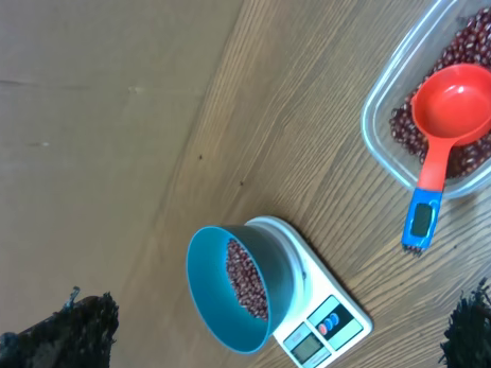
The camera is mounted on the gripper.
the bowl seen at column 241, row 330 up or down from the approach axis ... down
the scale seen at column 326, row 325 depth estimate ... 446 mm
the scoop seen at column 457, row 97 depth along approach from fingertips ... 223 mm
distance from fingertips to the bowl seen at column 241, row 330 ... 420 mm
